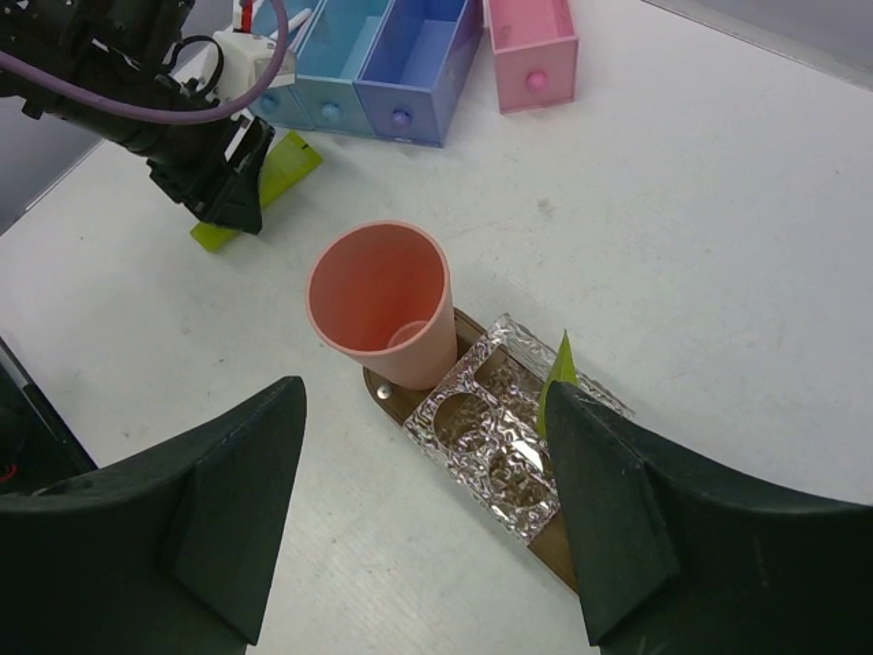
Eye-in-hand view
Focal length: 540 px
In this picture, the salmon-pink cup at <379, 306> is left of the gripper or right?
The salmon-pink cup at <379, 306>? left.
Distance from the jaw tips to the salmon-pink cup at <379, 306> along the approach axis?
18.9 cm along the approach axis.
